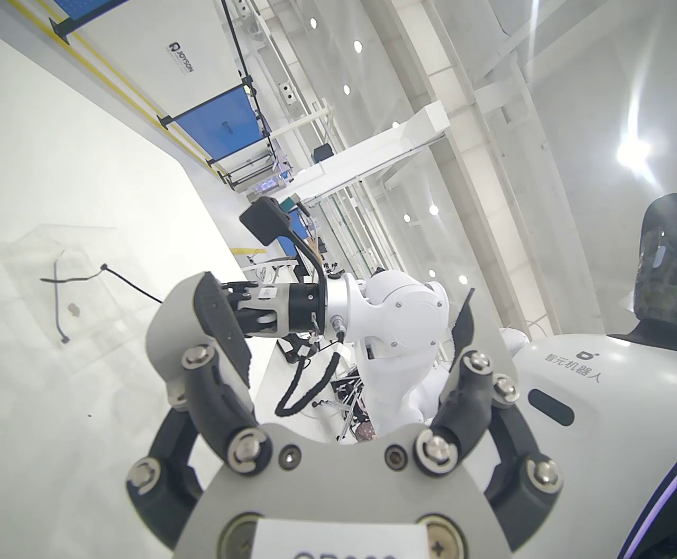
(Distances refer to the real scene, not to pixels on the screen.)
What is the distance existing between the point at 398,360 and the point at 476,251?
5.074 metres

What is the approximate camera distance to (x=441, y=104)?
11.686 feet

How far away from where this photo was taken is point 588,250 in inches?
125.23

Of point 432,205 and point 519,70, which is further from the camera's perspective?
point 432,205

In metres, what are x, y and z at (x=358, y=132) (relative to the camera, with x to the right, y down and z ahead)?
(0.316, -2.949, 4.985)

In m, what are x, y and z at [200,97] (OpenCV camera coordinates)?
(-1.477, -1.891, 2.504)

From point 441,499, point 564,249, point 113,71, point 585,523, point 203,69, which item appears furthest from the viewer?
point 564,249

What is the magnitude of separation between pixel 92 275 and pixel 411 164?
5.378 meters

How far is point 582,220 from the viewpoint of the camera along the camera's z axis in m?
3.089

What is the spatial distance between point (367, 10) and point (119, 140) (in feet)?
17.799

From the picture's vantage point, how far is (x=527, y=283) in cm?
405.8

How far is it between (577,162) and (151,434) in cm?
424.4

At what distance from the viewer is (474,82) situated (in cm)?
348.2

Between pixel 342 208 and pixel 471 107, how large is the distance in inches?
115.84

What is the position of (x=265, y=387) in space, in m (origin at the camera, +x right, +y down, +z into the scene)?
(-0.624, 0.864, 2.010)

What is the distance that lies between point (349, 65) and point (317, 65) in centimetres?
82.8

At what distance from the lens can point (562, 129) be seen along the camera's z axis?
280.2 cm

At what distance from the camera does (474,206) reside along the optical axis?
421.3cm

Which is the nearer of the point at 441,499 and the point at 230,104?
the point at 441,499

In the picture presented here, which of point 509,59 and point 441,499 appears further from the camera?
point 509,59

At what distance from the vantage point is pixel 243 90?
9.058 ft

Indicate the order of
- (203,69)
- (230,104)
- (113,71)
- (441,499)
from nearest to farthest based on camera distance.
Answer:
(441,499)
(113,71)
(203,69)
(230,104)

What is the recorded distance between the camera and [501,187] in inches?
150.17
